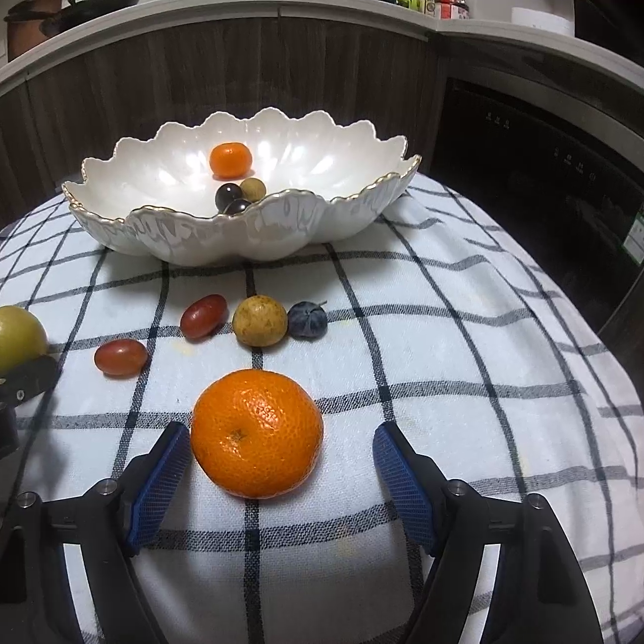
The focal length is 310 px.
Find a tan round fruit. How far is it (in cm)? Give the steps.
Position in the image: (259, 318)
Edges: (232, 321), (287, 321)
Span in pixels = 287 - 232 = 55 px
Actual span ~ 2.7 cm
Distance from the camera = focal length * actual span / span in pixels = 310 * 2.7 / 55 = 15.2 cm
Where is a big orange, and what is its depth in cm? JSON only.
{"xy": [256, 434], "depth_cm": 9.0}
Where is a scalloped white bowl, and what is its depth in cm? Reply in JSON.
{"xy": [331, 177], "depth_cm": 26.8}
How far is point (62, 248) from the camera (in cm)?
22.7
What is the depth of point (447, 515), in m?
0.064
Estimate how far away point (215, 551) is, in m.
0.093
